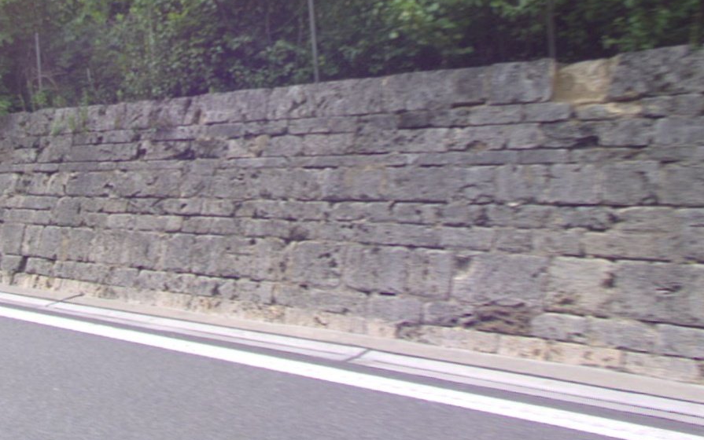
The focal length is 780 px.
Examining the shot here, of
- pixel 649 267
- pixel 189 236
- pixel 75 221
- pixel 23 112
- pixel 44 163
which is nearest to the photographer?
pixel 649 267

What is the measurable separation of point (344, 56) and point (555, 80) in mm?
2698

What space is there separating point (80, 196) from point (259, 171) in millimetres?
2704

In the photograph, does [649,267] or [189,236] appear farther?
[189,236]

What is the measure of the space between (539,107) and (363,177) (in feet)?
5.28

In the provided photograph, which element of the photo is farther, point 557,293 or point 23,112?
point 23,112

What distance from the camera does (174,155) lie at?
8532 millimetres

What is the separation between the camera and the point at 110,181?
8.93m

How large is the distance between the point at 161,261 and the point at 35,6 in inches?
210

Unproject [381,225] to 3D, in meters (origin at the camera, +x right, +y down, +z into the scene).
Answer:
(0.23, 0.04, 7.02)

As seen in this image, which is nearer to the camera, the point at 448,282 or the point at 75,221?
the point at 448,282

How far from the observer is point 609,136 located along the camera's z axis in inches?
241

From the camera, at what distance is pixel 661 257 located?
228 inches

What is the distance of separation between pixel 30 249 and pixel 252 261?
3.56 m

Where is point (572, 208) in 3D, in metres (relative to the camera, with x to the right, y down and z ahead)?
(1.61, -0.10, 6.28)

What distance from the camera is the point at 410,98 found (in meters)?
7.06

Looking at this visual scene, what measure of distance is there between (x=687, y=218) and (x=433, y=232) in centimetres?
183

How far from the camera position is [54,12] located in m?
12.8

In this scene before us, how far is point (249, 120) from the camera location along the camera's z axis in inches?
318

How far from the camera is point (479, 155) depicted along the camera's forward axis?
6689mm

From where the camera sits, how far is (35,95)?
1077cm

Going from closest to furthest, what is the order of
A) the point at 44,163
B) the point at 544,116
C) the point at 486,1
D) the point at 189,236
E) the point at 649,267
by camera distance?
the point at 649,267 → the point at 544,116 → the point at 486,1 → the point at 189,236 → the point at 44,163

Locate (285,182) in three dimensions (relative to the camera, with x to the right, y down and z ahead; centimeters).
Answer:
(-65, -35, 760)
